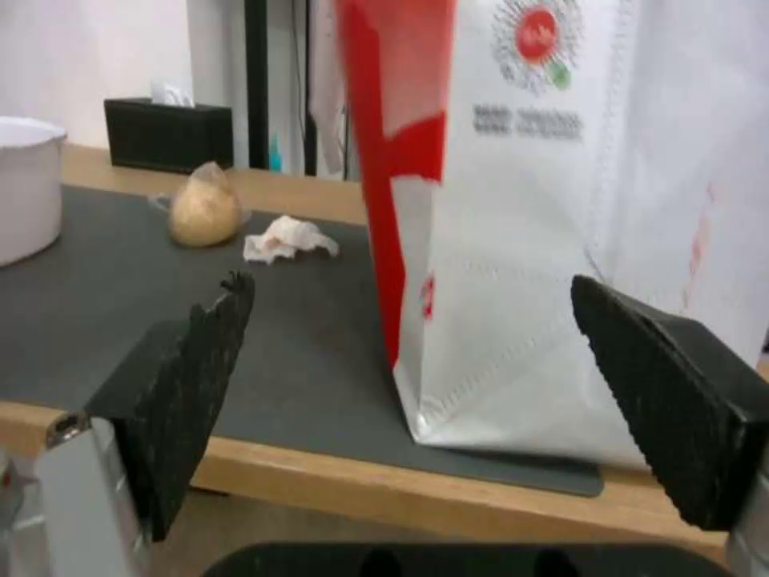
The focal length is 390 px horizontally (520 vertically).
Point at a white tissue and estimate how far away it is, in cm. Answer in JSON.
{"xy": [289, 235], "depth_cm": 49.8}
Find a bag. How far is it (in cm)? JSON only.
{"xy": [549, 141], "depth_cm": 21.3}
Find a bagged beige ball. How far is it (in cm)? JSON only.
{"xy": [204, 219], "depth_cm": 47.8}
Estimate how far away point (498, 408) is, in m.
0.256
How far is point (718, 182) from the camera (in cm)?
21.0
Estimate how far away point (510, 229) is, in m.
0.227
